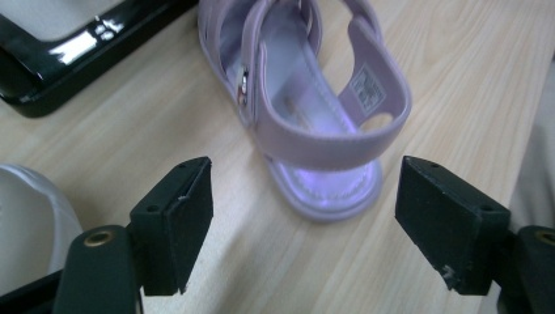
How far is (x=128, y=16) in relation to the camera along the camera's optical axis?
0.183m

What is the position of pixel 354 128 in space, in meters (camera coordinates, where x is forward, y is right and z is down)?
(0.155, 0.041, -0.015)

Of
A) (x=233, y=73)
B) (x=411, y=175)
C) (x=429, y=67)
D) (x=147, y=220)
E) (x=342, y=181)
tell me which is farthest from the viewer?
(x=429, y=67)

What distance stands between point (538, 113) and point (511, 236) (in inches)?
6.47

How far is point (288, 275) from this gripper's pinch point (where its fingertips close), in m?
0.049

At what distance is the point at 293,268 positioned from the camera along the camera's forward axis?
13.1cm

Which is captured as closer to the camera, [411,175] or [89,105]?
[411,175]

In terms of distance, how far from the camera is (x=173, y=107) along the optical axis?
0.168m

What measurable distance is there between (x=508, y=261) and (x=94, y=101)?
0.199 metres

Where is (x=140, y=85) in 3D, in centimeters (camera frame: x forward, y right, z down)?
(17.4, -8.5, -4.4)

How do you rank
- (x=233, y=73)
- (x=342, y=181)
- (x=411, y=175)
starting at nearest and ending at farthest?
1. (x=411, y=175)
2. (x=342, y=181)
3. (x=233, y=73)

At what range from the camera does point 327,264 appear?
0.433 ft

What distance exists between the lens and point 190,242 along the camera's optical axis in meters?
0.079

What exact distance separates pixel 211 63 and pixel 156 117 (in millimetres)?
47

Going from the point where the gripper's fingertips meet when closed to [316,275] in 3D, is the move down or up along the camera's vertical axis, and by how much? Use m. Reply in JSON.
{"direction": "down", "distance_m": 0.047}

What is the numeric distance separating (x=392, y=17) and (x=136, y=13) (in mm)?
182

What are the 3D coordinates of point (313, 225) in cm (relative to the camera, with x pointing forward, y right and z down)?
(14.0, 1.8, 3.4)

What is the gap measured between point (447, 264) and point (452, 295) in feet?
0.232

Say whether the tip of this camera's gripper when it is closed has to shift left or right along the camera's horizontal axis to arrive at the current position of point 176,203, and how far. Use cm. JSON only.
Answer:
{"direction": "left", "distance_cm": 3.5}

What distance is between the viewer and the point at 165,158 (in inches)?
6.03

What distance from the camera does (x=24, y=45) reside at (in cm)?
16.7

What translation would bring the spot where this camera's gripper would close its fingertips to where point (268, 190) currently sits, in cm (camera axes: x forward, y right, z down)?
(3.4, -1.4, 1.0)

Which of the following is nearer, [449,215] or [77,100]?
[449,215]

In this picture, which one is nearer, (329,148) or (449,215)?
(449,215)

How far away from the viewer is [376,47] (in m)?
0.122

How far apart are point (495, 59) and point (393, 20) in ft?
0.249

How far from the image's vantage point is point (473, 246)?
0.067 metres
